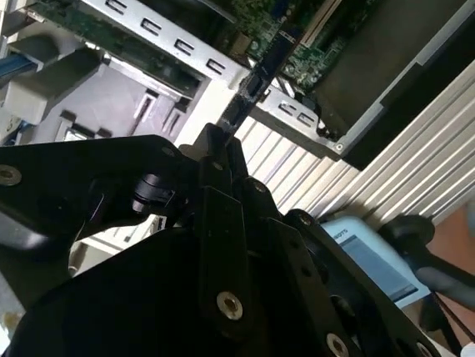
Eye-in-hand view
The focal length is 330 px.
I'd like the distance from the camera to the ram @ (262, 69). 14.3 centimeters
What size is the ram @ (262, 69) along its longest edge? 5.4 centimeters
